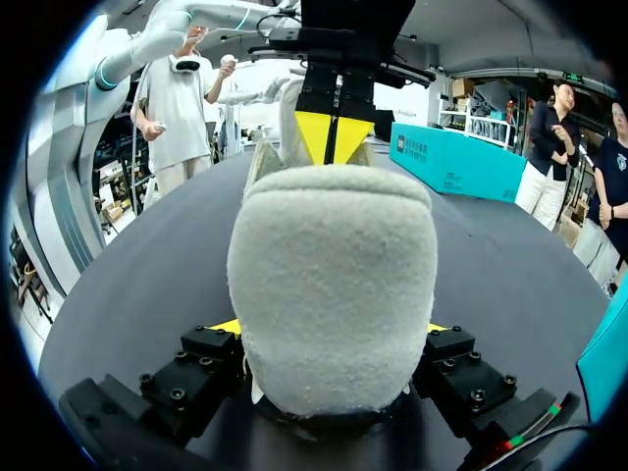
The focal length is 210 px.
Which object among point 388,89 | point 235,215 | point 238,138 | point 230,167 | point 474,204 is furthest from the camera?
point 388,89

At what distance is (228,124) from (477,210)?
2214mm

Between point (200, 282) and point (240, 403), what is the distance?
126mm

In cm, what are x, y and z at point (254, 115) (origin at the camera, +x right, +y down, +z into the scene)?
(-154.6, -261.4, 348.7)

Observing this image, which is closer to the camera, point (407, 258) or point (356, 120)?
point (407, 258)

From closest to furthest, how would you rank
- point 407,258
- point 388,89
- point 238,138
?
point 407,258, point 238,138, point 388,89

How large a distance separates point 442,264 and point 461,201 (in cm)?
25.7

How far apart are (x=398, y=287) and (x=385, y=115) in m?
1.50

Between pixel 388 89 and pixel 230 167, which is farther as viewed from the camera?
pixel 388 89

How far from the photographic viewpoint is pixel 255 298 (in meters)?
0.05

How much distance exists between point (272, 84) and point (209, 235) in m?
1.53

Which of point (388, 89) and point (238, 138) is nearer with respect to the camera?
point (238, 138)

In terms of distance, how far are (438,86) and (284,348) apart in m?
5.49

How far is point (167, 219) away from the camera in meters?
0.29

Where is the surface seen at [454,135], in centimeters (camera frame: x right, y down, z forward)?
(25.5, -21.5, 32.3)

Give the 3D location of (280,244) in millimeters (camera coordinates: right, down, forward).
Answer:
(-12, 1, 50)

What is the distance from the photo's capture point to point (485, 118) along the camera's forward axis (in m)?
2.23

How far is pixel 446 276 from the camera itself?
18.7cm

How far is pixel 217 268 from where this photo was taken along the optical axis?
7.46 inches

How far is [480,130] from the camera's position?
8.077 feet

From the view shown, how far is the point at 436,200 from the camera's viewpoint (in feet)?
1.19

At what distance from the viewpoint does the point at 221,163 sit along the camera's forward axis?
656mm

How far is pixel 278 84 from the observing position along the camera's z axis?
3.842ft
